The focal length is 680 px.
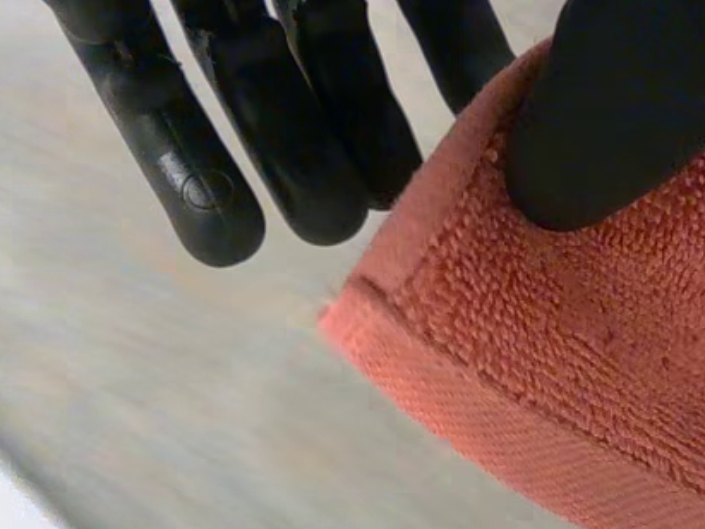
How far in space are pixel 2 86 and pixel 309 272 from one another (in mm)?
337

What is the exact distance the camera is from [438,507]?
52.4 centimetres

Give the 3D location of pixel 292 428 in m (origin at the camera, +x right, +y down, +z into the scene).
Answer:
(-0.048, 0.132, 0.552)

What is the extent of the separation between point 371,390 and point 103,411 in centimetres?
23.1

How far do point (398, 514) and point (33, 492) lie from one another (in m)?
0.314

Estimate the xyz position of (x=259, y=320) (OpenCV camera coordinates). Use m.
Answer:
(-0.075, 0.046, 0.563)

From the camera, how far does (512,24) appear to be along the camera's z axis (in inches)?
21.15

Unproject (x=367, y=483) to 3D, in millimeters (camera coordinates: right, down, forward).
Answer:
(13, 173, 536)

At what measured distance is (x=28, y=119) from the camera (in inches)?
24.41

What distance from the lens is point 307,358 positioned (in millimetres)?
553

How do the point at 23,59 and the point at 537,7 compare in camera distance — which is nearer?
the point at 537,7

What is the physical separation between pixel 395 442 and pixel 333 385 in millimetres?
66

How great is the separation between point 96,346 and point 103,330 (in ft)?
0.048

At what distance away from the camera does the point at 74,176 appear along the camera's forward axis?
23.88 inches

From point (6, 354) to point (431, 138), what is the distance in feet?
1.358

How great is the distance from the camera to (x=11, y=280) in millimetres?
612

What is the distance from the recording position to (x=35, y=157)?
24.25 inches

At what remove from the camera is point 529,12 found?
0.535 meters

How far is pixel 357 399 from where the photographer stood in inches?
21.37
